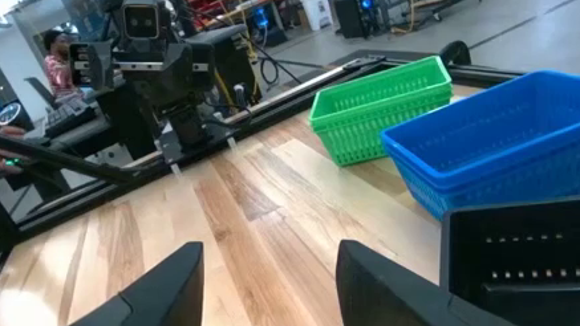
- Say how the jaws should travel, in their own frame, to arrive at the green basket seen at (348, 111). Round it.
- Right by 12cm, then down by 4cm, then forward by 40cm.
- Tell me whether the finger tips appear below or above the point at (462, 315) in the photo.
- Above.
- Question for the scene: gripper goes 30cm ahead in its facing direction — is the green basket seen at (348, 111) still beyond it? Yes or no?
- Yes.
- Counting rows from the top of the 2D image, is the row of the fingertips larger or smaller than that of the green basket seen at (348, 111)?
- Larger.
